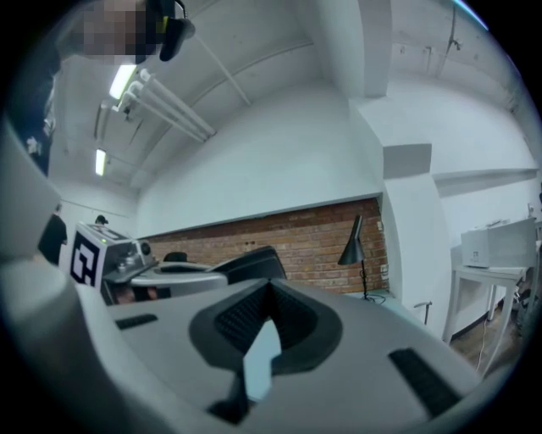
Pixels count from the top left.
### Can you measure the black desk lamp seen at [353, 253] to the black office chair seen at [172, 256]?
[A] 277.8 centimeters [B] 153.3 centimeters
B

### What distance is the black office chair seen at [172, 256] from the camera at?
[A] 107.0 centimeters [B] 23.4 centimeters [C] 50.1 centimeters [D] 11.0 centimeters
A

